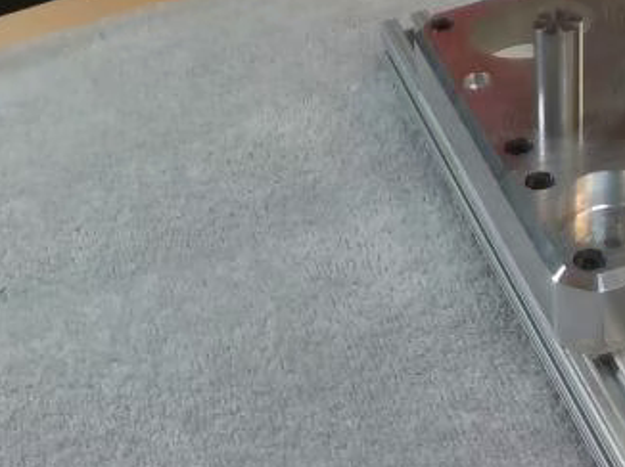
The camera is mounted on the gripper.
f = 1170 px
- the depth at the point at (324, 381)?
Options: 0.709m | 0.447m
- 0.447m
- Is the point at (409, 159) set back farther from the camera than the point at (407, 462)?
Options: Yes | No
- Yes
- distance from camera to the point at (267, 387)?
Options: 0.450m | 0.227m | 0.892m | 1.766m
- 0.450m
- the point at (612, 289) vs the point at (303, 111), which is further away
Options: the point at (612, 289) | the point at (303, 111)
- the point at (303, 111)
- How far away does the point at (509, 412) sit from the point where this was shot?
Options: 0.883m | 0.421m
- 0.421m
